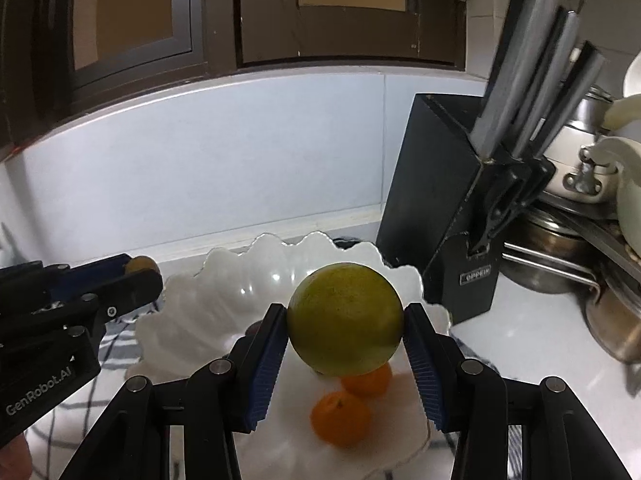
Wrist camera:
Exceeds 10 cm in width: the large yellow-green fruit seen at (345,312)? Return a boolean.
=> false
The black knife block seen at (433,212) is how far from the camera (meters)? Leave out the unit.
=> 0.257
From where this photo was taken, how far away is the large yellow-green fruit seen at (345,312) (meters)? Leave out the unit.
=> 0.100
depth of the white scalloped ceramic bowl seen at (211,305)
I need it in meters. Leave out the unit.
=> 0.296
